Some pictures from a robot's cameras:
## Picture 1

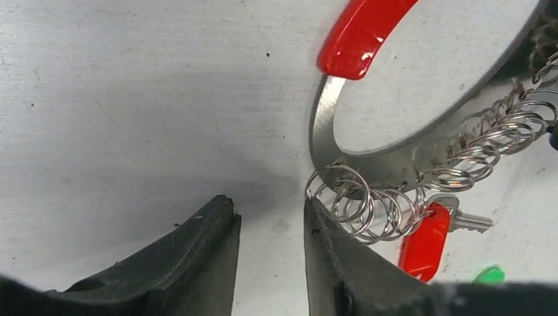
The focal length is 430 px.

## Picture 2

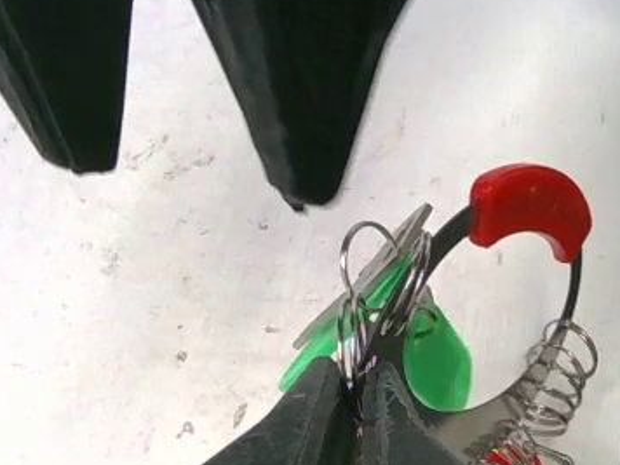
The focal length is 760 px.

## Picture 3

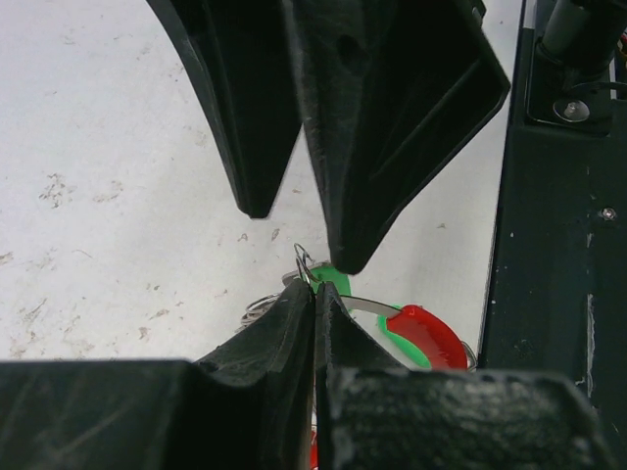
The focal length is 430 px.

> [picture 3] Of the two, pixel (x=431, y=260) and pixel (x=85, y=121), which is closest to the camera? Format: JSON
{"answer": "pixel (x=431, y=260)"}
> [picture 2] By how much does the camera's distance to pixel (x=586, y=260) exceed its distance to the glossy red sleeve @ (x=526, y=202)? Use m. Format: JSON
{"answer_m": 0.147}
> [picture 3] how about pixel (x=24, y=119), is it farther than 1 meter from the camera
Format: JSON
{"answer": false}
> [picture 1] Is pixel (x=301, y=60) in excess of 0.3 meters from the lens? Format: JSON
{"answer": false}
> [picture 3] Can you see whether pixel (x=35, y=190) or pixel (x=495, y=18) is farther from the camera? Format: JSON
{"answer": "pixel (x=495, y=18)"}
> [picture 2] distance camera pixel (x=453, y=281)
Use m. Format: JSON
{"answer_m": 0.331}
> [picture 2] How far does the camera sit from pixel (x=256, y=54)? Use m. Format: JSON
{"answer_m": 0.106}
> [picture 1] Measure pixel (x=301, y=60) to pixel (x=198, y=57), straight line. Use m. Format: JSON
{"answer_m": 0.033}
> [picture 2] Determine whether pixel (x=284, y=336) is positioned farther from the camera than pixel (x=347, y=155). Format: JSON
{"answer": true}
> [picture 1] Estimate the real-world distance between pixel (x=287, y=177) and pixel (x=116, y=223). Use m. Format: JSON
{"answer_m": 0.060}
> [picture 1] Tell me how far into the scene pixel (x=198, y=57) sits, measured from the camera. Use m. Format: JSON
{"answer_m": 0.122}
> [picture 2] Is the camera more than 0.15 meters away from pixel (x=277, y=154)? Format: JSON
{"answer": false}
